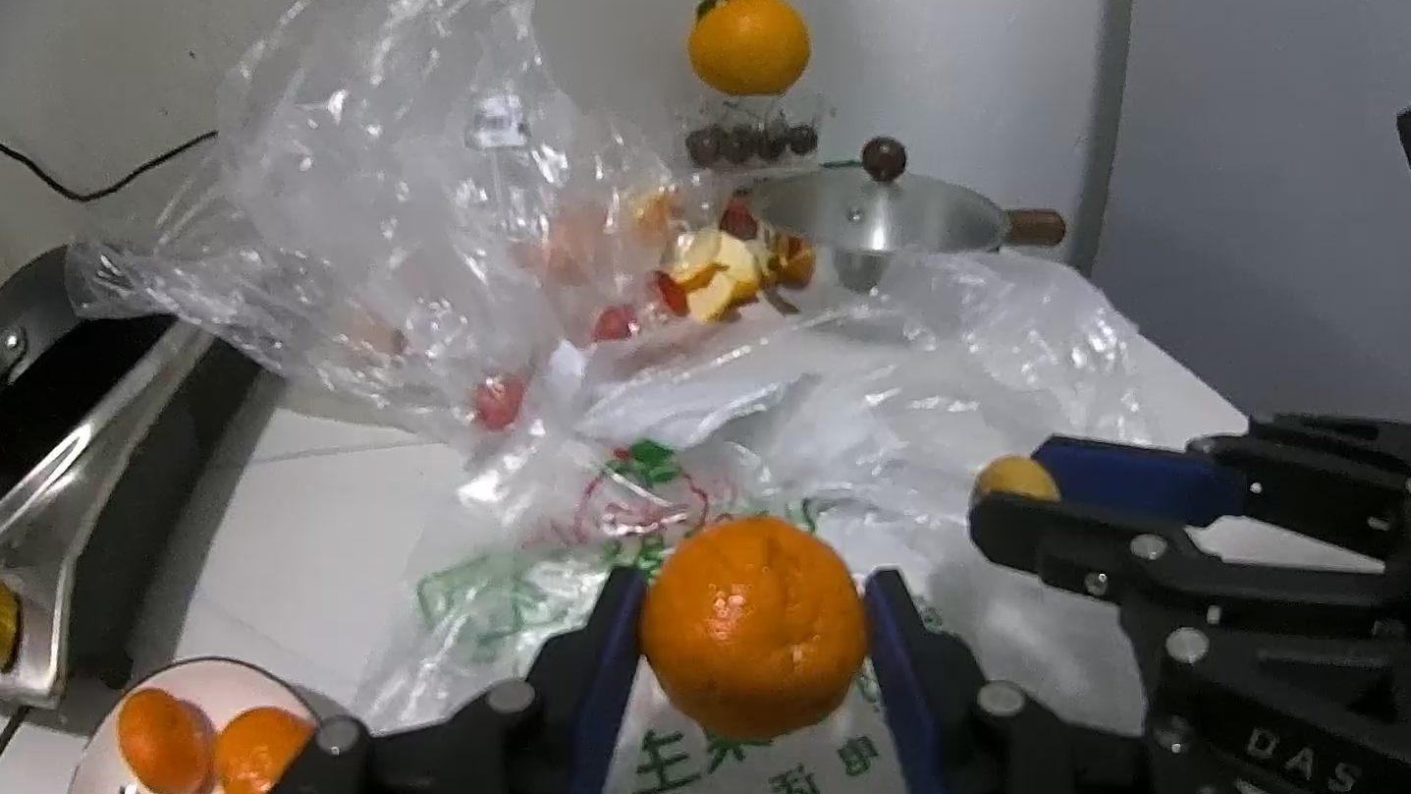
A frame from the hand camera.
How wide should I open the fingers to get around the orange mandarin? Tell me briefly.
Probably around 41 millimetres.
Compute the depth of the orange mandarin in camera coordinates. Answer in a sentence.
That's 97 millimetres.
how far is it the orange mandarin seen at (754, 625) to the printed plastic bag seen at (744, 772)
Answer in a sentence.
I'd say 95 millimetres.
